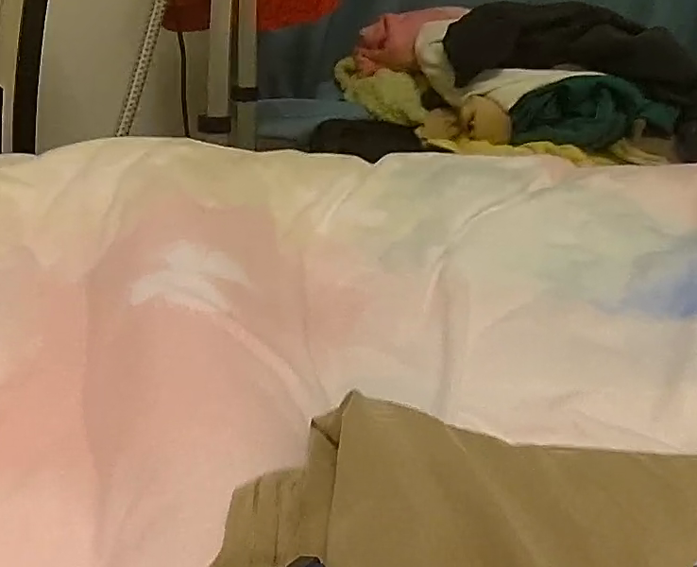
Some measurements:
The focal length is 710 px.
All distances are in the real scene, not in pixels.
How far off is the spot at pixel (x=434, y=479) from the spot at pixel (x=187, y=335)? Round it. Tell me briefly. It comes to 0.14 meters.
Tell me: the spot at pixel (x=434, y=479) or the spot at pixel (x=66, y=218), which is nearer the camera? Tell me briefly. The spot at pixel (x=434, y=479).
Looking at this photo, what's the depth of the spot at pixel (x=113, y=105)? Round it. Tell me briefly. The camera is 1.54 meters from the spot at pixel (x=113, y=105).
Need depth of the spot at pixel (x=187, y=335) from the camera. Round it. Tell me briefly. Looks like 0.31 meters.
